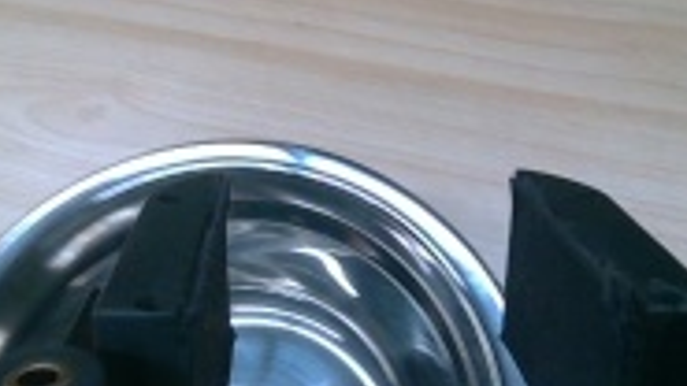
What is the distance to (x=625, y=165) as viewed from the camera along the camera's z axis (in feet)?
0.821

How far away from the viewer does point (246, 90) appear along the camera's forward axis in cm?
26.8

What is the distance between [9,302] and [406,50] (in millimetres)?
154

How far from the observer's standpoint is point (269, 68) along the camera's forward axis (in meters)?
0.272

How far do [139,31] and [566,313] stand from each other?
229 mm

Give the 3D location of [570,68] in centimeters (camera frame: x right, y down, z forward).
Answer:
(7.4, -4.1, 26.7)

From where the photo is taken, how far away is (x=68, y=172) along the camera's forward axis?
256 mm

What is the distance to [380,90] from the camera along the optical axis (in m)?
0.266

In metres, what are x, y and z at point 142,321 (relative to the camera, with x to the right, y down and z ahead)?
(-0.018, 0.011, 0.071)

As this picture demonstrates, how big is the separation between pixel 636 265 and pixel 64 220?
13.6 centimetres

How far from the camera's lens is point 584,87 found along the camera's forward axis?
264 mm

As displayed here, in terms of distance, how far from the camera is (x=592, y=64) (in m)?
0.268

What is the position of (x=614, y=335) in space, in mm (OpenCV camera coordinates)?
(25, 13, 75)

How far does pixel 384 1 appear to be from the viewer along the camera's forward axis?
28.3 cm

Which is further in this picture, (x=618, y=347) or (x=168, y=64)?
(x=168, y=64)

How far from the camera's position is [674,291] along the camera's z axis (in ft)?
0.242

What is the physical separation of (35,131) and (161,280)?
0.684ft

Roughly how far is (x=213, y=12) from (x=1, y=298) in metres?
0.142

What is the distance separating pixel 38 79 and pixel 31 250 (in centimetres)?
11.5
